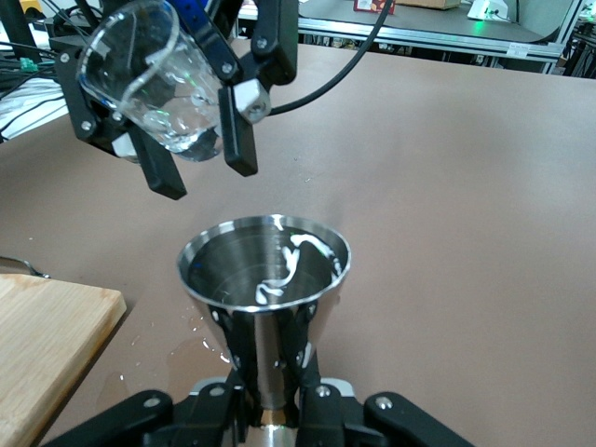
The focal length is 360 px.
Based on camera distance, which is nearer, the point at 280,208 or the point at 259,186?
the point at 280,208

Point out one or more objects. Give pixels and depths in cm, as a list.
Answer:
- small steel cup [264, 270]: 12.0 cm

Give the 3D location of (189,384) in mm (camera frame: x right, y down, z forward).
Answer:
(-69, 96, 220)

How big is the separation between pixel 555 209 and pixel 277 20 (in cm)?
40.3

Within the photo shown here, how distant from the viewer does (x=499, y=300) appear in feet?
0.97

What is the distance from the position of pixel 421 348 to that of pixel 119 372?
7.88 inches

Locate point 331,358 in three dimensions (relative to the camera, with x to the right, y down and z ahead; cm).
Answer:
(2.0, 8.8, 24.2)

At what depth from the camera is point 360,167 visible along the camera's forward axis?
469mm

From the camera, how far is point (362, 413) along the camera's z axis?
0.11 m

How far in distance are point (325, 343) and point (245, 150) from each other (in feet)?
0.49

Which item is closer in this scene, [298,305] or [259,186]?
[298,305]

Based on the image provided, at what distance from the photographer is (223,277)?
11.4cm

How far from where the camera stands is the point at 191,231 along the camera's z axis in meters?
0.34

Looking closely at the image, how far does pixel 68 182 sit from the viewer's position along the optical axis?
393 mm

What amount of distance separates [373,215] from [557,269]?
0.18 metres

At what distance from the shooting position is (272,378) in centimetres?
10.1

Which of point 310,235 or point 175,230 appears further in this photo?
point 175,230

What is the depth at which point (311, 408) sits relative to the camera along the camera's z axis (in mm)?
106
